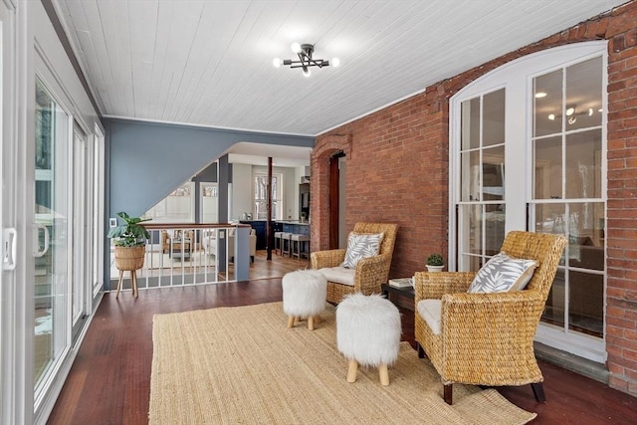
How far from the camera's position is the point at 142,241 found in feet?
15.7

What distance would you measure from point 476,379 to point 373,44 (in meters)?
2.48

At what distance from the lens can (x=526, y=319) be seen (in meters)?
2.05

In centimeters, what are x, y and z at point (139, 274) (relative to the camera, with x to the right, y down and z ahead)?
(-307, 106, 618)

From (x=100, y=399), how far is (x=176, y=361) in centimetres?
56

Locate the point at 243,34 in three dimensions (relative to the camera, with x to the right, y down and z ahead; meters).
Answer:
(-0.56, -1.33, 2.69)

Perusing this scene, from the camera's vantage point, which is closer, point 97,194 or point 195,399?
point 195,399

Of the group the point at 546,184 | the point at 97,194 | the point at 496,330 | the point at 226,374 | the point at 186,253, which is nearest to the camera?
the point at 496,330

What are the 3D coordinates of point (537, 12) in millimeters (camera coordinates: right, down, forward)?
(1477, -1346, 2422)

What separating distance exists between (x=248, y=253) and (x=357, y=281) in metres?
2.67

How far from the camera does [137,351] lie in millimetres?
2875

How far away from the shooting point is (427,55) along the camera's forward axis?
121 inches

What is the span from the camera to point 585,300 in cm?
270

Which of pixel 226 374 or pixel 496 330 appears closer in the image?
pixel 496 330

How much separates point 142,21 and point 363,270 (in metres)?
2.80

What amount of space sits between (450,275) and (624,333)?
108 cm

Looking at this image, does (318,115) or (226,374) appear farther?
(318,115)

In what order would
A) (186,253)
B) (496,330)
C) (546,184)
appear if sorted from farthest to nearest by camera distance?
(186,253) > (546,184) > (496,330)

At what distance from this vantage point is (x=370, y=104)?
4551 mm

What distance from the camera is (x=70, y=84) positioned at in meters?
2.62

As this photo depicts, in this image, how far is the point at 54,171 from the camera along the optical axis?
253cm

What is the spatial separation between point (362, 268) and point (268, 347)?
4.08 ft

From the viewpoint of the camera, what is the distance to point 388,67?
11.0 ft
